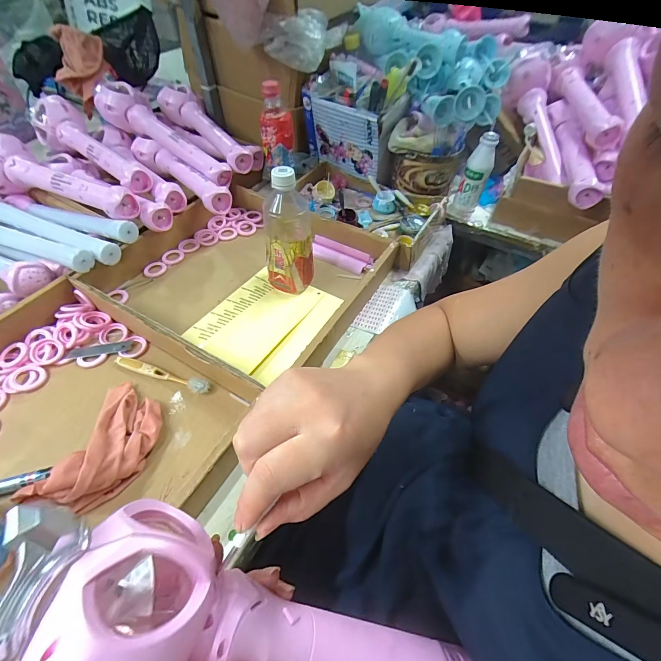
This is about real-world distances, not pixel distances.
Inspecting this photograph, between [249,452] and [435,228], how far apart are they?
0.571 metres

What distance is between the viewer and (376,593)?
1.270ft

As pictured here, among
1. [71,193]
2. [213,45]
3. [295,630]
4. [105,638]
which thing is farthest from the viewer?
[213,45]

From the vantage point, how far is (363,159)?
0.702 metres

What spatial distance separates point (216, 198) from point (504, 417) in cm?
53.2

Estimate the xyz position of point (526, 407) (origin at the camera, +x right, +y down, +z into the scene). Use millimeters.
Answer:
(147, 58, 253)

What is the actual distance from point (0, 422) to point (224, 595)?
400 mm

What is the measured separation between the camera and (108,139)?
0.686m

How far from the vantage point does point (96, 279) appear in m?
0.524

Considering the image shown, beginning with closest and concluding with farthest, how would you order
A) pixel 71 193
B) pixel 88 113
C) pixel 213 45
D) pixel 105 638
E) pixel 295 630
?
pixel 105 638, pixel 295 630, pixel 71 193, pixel 213 45, pixel 88 113

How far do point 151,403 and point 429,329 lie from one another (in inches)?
13.26

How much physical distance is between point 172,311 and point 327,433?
43.8 centimetres

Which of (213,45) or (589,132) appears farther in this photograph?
(213,45)

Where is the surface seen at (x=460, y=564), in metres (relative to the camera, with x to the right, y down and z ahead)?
(0.101, 0.182, 0.264)

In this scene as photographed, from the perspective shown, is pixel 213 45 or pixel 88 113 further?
pixel 88 113

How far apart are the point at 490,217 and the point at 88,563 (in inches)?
31.52

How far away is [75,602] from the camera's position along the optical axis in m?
0.145

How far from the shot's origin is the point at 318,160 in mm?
766

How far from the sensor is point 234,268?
593 mm

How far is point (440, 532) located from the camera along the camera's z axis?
1.102 ft

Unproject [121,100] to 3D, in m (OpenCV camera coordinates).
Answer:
(-0.411, -0.453, 0.664)

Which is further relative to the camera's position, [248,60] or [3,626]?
[248,60]

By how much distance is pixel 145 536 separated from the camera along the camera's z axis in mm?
172
